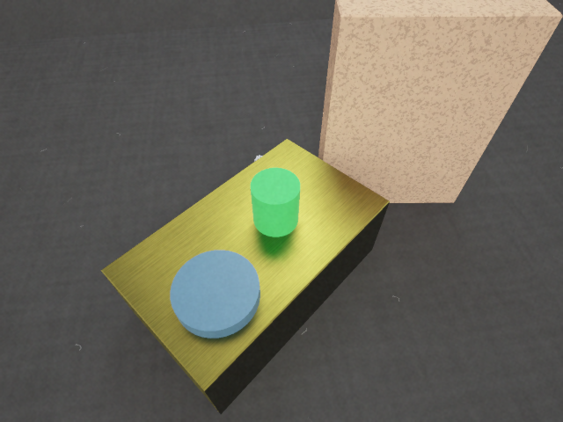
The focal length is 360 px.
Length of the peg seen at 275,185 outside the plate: 0.024 m
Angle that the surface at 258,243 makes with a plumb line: 90°
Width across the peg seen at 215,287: 0.036 m
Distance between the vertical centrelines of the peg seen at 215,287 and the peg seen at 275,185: 0.047 m
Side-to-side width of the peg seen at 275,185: 0.022 m
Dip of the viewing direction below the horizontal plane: 51°
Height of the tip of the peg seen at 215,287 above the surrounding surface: 0.008 m
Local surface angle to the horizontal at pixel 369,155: 90°
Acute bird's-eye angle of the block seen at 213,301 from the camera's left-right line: 47°
